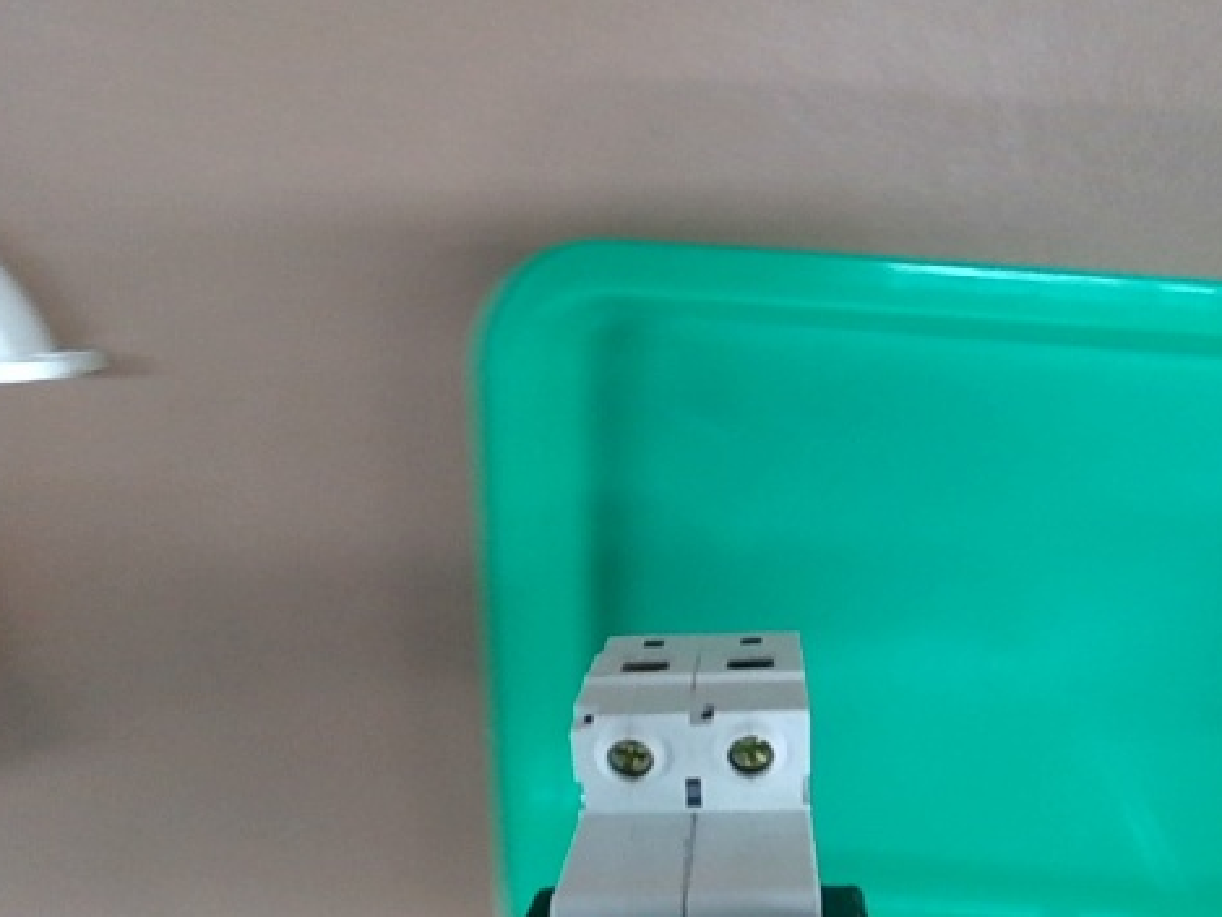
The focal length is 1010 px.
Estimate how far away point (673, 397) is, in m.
0.307
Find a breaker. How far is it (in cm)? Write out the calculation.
Pixel: (686, 913)
Opposite edges: (551, 916), (819, 910)
Apparent span = √((819 − 551)² + (916 − 910)²) = 268 px
True span ≈ 3.6 cm
Distance = focal length × true span / apparent span = 1010 × 3.6 / 268 = 13.6 cm
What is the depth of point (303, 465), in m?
0.320
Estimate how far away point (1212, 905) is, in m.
0.374
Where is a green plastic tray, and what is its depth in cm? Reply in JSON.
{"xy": [1184, 587], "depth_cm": 32.4}
